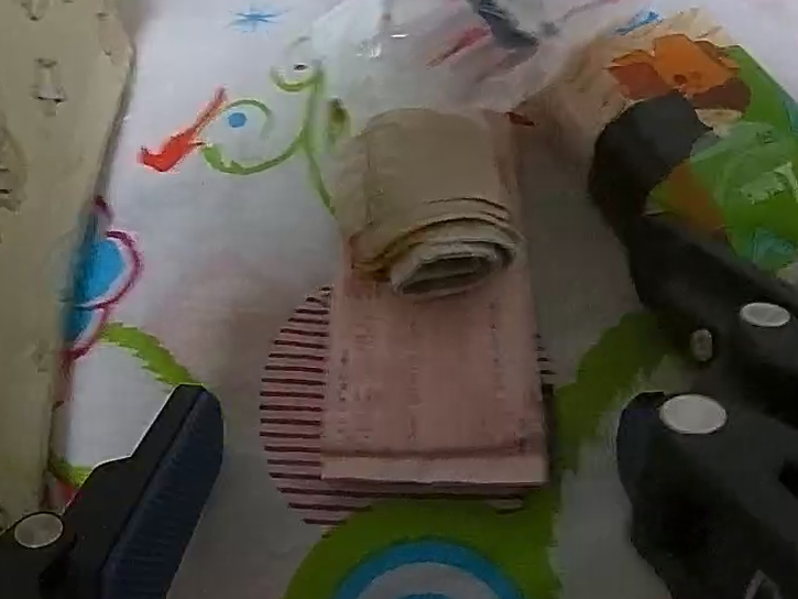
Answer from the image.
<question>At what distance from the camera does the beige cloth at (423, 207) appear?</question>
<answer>~123 mm.</answer>
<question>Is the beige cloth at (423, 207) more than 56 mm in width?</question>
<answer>No.</answer>
